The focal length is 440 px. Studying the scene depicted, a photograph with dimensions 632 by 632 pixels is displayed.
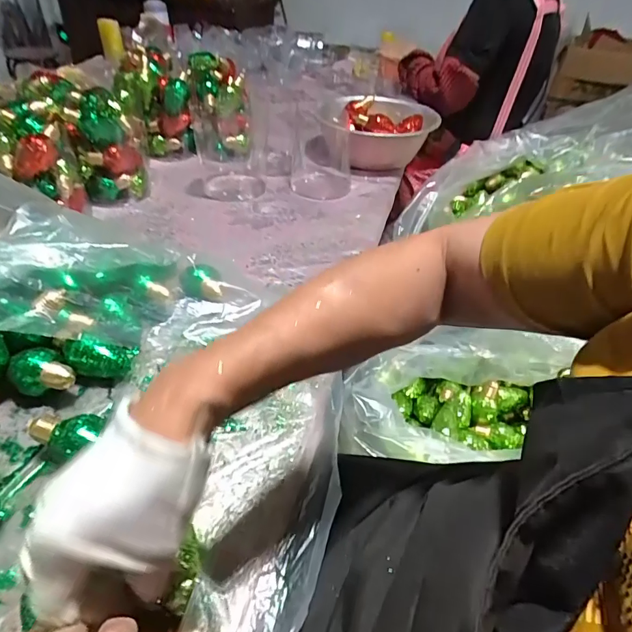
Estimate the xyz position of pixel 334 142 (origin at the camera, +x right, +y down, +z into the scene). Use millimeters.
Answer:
(40, -369, 941)

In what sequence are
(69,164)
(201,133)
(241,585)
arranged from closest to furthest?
(241,585) < (69,164) < (201,133)

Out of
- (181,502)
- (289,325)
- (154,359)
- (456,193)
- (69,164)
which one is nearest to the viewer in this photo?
(181,502)

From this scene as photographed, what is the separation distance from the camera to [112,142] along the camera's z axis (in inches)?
30.78

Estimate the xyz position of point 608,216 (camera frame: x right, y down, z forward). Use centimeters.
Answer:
(14.1, -4.8, 21.3)

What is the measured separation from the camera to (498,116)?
3.852 feet

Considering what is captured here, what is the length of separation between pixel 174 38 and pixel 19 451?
1630 mm

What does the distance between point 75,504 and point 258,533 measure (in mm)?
228

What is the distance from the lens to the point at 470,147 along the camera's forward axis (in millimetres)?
1080

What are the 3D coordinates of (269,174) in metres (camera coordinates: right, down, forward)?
(-0.099, -0.305, 0.953)

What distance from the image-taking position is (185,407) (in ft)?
0.696

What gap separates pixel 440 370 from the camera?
0.769 meters

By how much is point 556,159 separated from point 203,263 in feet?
2.881

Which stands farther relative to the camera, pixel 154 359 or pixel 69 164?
pixel 69 164

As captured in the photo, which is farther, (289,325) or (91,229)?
(91,229)

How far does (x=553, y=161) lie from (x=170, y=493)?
44.63 inches

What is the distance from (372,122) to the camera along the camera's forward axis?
0.909 m

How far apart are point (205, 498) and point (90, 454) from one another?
8.78 inches

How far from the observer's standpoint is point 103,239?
53.6 centimetres

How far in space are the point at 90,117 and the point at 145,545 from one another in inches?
30.01

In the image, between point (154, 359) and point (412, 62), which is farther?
point (412, 62)

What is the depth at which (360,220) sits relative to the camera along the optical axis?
818 millimetres

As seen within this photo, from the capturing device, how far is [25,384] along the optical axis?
1.527 feet
